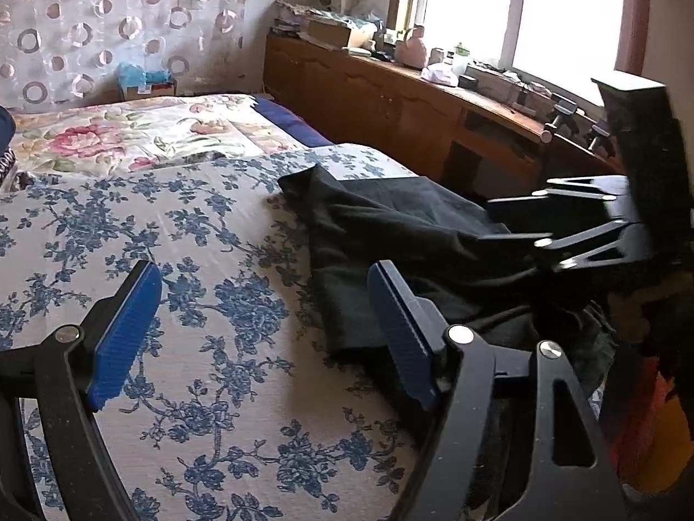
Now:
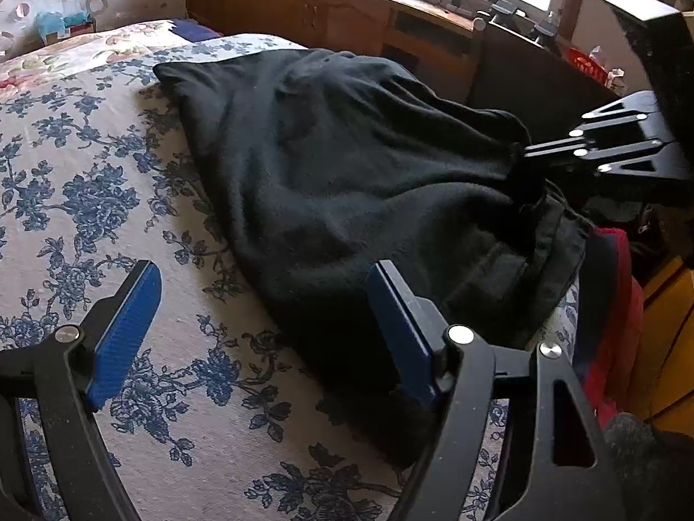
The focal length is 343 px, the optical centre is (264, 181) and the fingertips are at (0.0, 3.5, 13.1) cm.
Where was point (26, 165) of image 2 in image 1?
[168, 258]
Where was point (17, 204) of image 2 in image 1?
[169, 297]
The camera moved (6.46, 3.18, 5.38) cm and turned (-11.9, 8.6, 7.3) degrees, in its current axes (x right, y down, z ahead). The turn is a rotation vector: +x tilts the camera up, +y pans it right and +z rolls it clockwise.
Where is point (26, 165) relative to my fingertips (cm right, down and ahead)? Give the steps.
Same point in image 1: (168, 258)
Lens distortion: too large to triangulate
Depth by eye: about 20.9 cm
Right of the camera: about -17.7 cm
Down from the camera: about -1.1 cm
Offset = (right, down, depth) - fingertips = (-17.7, -1.1, 20.9) - (0.0, 3.5, 13.1) = (-17.7, -4.6, 7.8) cm
Would closing now pinch that exact spot? no
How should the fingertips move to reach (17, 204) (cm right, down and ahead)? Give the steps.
Same point in image 1: (169, 297)
Lens distortion: too large to triangulate
Depth by eye: about 18.1 cm
Right of the camera: about -16.1 cm
Down from the camera: about 1.5 cm
Offset = (right, down, depth) - fingertips = (-16.1, 1.5, 18.1) - (0.0, 3.5, 13.1) = (-16.1, -2.0, 5.0) cm
Would closing now pinch that exact spot? no
